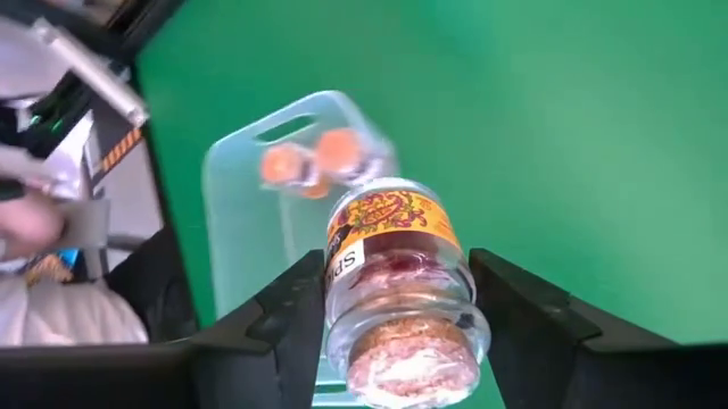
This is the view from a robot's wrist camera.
1. Which is further into the scene, pixel x=653, y=265 or pixel x=156, y=216?
Pixel x=156, y=216.
2. Work out how far pixel x=205, y=153 is from the camera's viewpoint.
430 mm.
3. Report the depth value at pixel x=419, y=169.
297 mm.
4. Let me check the distance from pixel x=653, y=265 to pixel x=312, y=372.
230 mm.
5. Between pixel x=419, y=169 and pixel x=544, y=282, how far is it?
222 mm.
6. From where this photo was taken, how far away is pixel x=544, y=282?
79 mm.
7. Guess how far pixel x=312, y=372 is from the lens.
80 mm.
8. camera to pixel x=233, y=272 distance pls
346 mm.
